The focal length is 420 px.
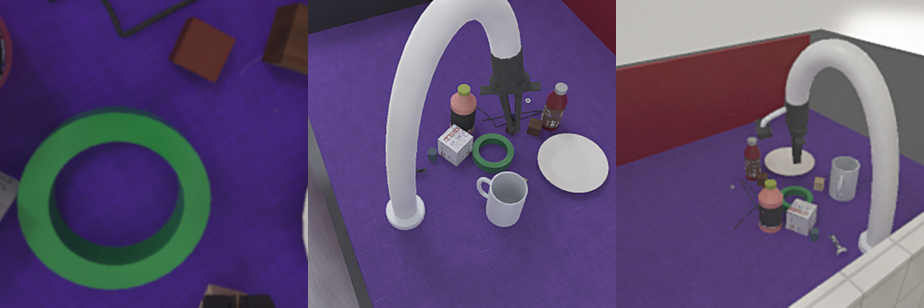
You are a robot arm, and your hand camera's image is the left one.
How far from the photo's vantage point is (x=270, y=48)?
244 millimetres

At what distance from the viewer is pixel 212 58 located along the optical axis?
0.742ft

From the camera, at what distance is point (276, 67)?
0.841 feet

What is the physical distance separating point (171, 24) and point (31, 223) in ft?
0.45

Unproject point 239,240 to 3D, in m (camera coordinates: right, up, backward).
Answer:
(0.059, -0.060, -0.285)

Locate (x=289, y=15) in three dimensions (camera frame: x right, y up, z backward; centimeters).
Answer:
(7.5, 7.7, -22.5)

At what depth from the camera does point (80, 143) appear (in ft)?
0.77

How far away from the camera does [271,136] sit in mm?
268

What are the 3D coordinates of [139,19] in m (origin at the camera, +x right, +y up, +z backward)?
(-0.008, 0.076, -0.243)

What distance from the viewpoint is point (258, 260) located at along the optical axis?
291mm

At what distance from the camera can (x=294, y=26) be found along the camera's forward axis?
0.717 ft

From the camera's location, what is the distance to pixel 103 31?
9.59 inches

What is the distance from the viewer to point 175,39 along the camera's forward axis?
248mm
